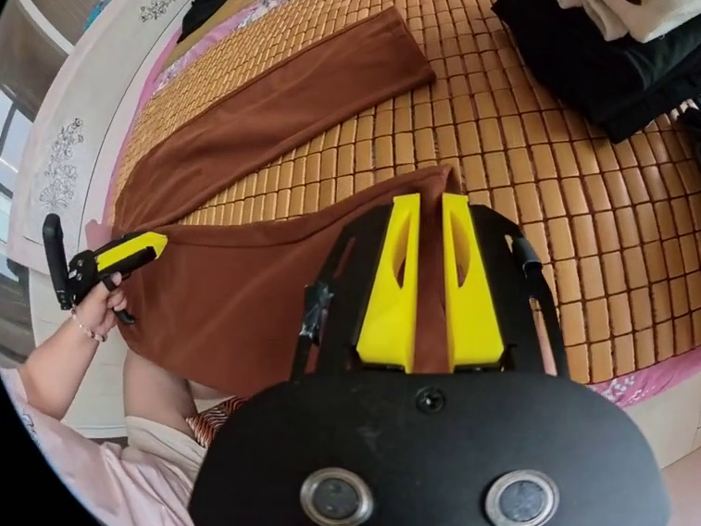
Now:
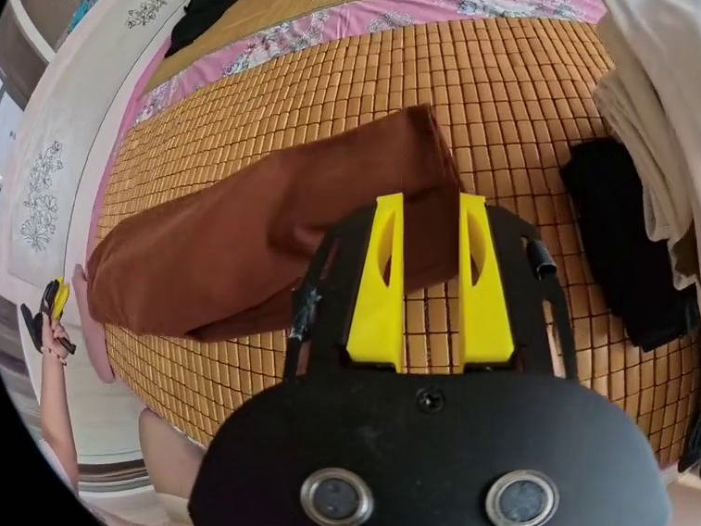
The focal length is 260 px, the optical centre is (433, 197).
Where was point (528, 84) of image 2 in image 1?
out of view
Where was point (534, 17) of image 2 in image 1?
out of view
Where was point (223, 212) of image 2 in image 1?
[225, 110]
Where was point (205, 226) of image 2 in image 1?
[209, 125]
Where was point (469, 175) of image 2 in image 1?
[420, 31]
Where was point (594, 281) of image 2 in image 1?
[541, 85]
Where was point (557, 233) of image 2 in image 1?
[498, 55]
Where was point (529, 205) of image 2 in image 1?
[470, 40]
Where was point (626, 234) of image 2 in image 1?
[546, 17]
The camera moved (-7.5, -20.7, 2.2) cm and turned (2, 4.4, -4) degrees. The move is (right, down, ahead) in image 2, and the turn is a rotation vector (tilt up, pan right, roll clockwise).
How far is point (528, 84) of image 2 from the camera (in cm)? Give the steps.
Same point in image 1: out of view, so can't triangulate
Estimated depth: about 36.9 cm
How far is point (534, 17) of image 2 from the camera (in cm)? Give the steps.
Same point in image 1: out of view, so can't triangulate
Estimated depth: about 43.8 cm
